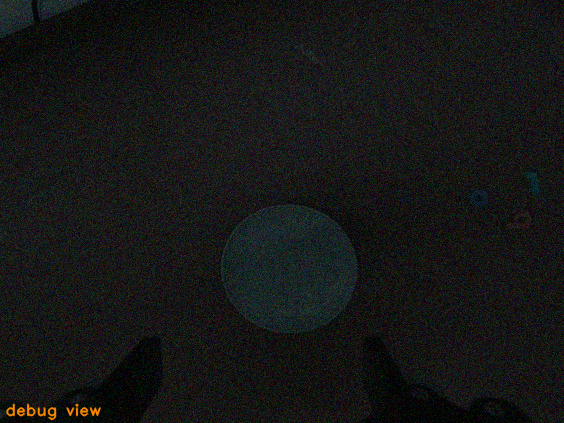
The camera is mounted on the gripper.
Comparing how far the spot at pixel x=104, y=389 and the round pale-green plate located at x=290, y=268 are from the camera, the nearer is the spot at pixel x=104, y=389.
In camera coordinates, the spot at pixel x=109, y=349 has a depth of 55.8cm.
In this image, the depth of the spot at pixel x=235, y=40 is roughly 45.7cm.
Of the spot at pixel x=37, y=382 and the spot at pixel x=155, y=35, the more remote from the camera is the spot at pixel x=37, y=382.
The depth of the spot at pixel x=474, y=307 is 51.6cm.
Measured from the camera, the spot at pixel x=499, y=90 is 45.4cm away.
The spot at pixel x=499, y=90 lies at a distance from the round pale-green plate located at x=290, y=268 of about 37.7cm.
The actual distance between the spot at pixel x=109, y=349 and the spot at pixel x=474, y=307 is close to 58.4cm.
